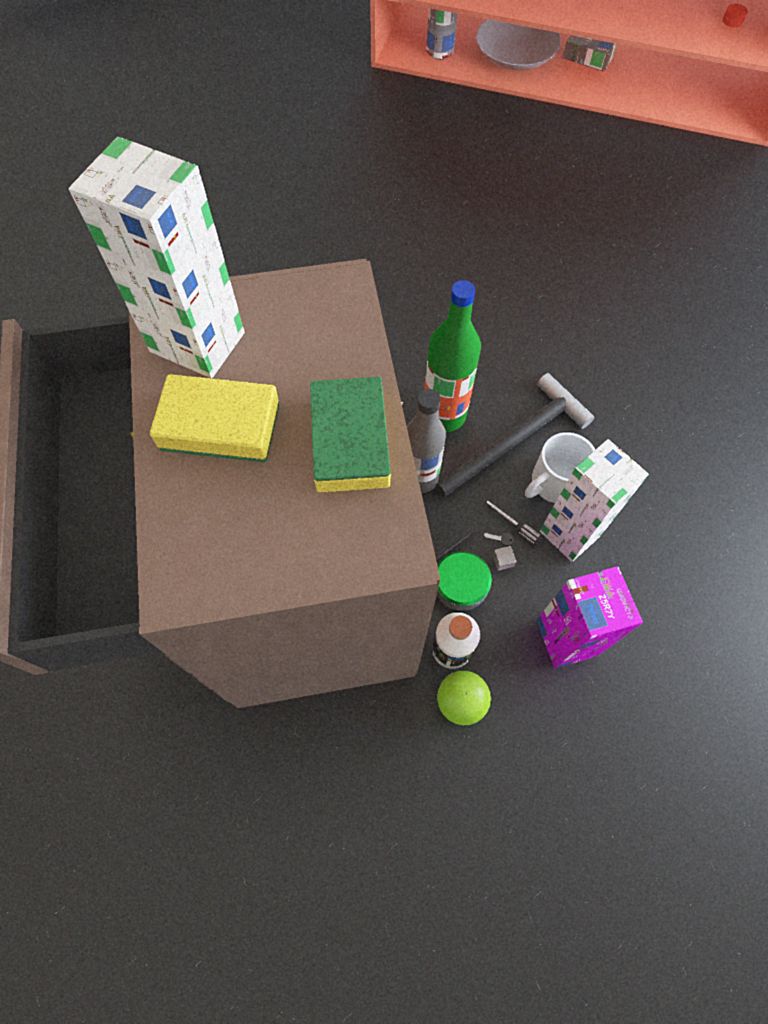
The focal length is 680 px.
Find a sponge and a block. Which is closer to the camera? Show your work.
Sponge: pixel (349, 434), depth ~ 62.1 cm
Block: pixel (504, 558), depth ~ 103.9 cm
Compare the depths: 62.1 < 103.9
Answer: sponge
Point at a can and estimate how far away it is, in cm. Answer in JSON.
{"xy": [463, 581], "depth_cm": 101.1}
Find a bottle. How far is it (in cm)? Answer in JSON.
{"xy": [427, 439], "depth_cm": 96.6}
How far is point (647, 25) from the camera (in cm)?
136.0
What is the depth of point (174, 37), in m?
1.581
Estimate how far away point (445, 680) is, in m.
0.940
